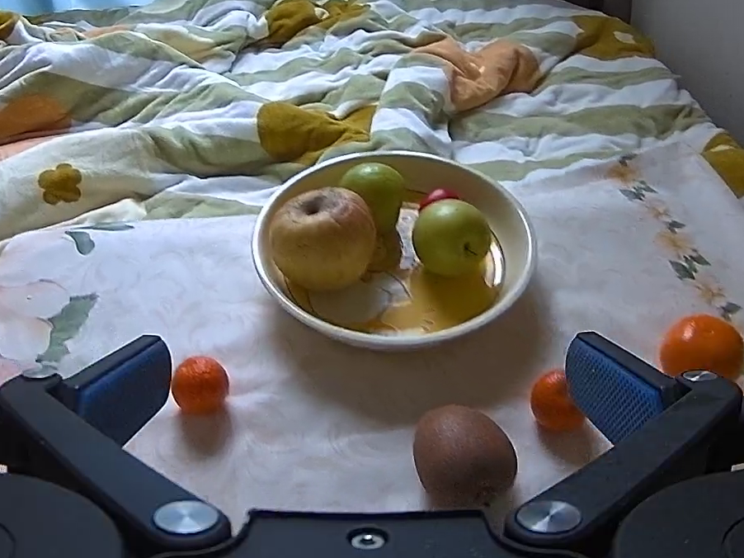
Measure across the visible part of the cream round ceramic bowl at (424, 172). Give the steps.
Physical size ≈ 19.4 cm
Edge pixels: (251, 250), (534, 250)
Size in the image = 534 − 251 = 283 px
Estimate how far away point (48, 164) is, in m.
0.792
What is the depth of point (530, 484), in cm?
31.0
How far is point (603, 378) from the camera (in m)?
0.116
